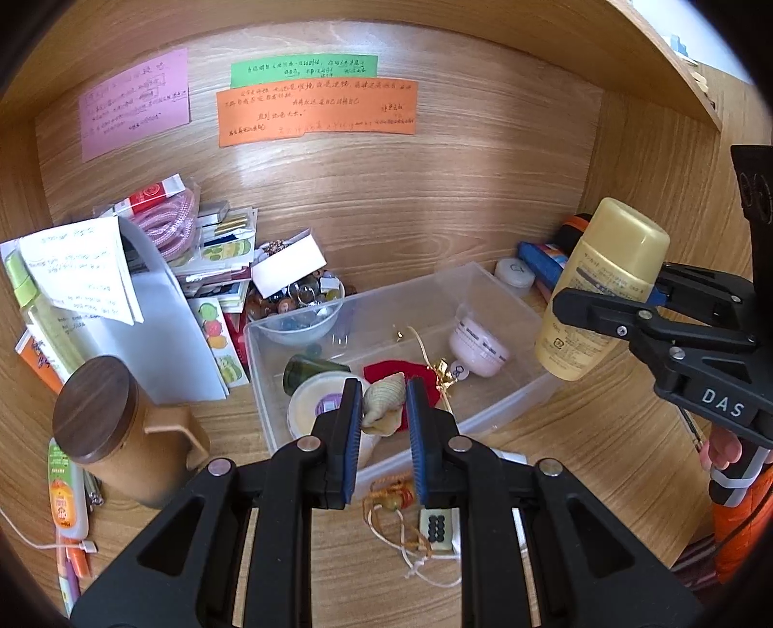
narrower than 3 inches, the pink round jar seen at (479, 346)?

yep

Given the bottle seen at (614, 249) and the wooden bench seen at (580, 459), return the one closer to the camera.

the bottle

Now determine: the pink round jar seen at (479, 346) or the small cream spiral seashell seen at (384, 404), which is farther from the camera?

the pink round jar

